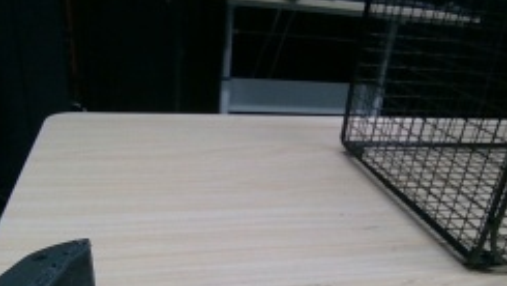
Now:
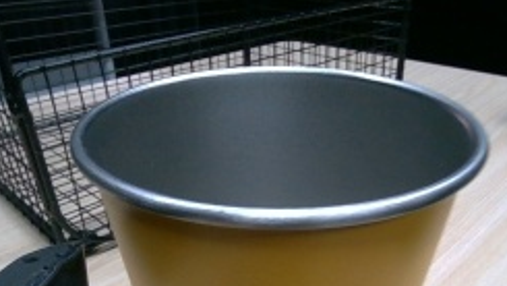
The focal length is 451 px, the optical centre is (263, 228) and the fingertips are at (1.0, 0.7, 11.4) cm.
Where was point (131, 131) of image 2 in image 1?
out of view
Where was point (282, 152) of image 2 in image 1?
out of view
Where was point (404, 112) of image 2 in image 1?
out of view
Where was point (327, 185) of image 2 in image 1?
out of view
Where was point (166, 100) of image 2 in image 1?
out of view
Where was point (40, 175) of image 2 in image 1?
[502, 191]
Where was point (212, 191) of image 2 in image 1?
out of view
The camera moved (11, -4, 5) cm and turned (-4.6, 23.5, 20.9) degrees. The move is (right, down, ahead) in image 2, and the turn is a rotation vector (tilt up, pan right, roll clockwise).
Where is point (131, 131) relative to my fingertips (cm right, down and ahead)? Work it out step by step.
Match in image 1: out of view, so can't triangulate
Estimated depth ≈ 11.3 cm
Right of the camera = (x - centre x) × depth / focal length = (131 - 263) × 11.3 / 451 = -3.3 cm
Down from the camera = (y - centre y) × depth / focal length = (131 - 228) × 11.3 / 451 = -2.4 cm
From the fingertips = (right, down, depth) - fingertips = (-3.3, -2.4, 11.3) - (1.0, 0.7, 11.4) = (-4.3, -3.1, -0.1) cm
Would the fingertips close on that exact spot? no
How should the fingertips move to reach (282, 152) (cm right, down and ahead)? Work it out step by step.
Match in image 1: out of view, so can't triangulate
Estimated depth ≈ 13.8 cm
Right of the camera = (x - centre x) × depth / focal length = (282 - 263) × 13.8 / 451 = 0.6 cm
Down from the camera = (y - centre y) × depth / focal length = (152 - 228) × 13.8 / 451 = -2.3 cm
From the fingertips = (right, down, depth) - fingertips = (0.6, -2.3, 13.8) - (1.0, 0.7, 11.4) = (-0.4, -3.0, 2.4) cm
Would the fingertips close on that exact spot? no
